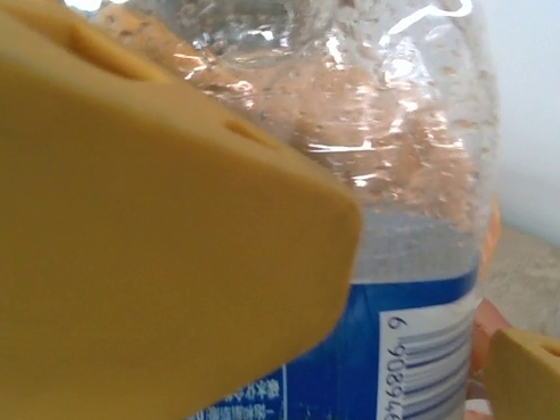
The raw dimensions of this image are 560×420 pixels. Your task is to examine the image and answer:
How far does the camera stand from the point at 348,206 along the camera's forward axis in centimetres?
6.2

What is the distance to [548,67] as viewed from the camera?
0.514 metres

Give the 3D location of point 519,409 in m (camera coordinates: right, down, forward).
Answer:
(0.045, 0.037, 0.087)

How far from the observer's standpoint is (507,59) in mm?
538

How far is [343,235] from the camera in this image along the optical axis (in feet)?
0.208

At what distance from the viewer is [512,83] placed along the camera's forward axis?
549 mm

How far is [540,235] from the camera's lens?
627mm

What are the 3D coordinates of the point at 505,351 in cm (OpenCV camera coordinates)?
(4.5, 2.8, 9.0)

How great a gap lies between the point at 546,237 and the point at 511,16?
11.81 inches

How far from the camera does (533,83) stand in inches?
21.00

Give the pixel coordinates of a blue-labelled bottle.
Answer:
(361, 179)

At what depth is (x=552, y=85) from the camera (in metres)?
0.521
